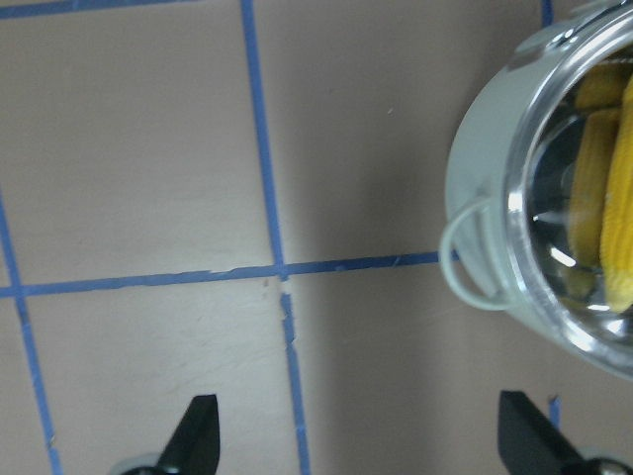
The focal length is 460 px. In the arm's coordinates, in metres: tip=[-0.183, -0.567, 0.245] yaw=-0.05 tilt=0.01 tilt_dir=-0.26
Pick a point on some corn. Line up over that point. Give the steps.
Corn: at (616, 239)
Going straight down, the gripper lands at: (333, 271)
Error right in the picture ~ 0.200 m
Error up in the picture ~ 0.033 m
Picture right, in the arm's axes = (cos(yaw), sin(yaw)) = (cos(-0.05), sin(-0.05)) = (0.999, -0.050)
Picture up, in the arm's axes = (-sin(yaw), cos(yaw)) = (0.050, 0.999)
Move = error right * picture right + error up * picture up = 0.200 * (0.999, -0.050) + 0.033 * (0.050, 0.999) = (0.201, 0.023) m
Target = tip + move = (-0.183, -0.567) + (0.201, 0.023) = (0.018, -0.544) m
Length of the move = sqrt(0.201**2 + 0.023**2) = 0.202 m
Already lined up (within 0.02 m)? 0.202 >= 0.02, so no
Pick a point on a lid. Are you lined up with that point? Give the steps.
Lid: at (570, 193)
Going straight down, the gripper lands at: (333, 271)
Error right in the picture ~ 0.181 m
Error up in the picture ~ 0.066 m
Picture right, in the arm's axes = (cos(yaw), sin(yaw)) = (cos(-0.05), sin(-0.05)) = (0.999, -0.050)
Picture up, in the arm's axes = (-sin(yaw), cos(yaw)) = (0.050, 0.999)
Move = error right * picture right + error up * picture up = 0.181 * (0.999, -0.050) + 0.066 * (0.050, 0.999) = (0.184, 0.057) m
Target = tip + move = (-0.183, -0.567) + (0.184, 0.057) = (0.001, -0.510) m
Length of the move = sqrt(0.184**2 + 0.057**2) = 0.193 m
Lined up (within 0.02 m)? 0.193 >= 0.02, so no
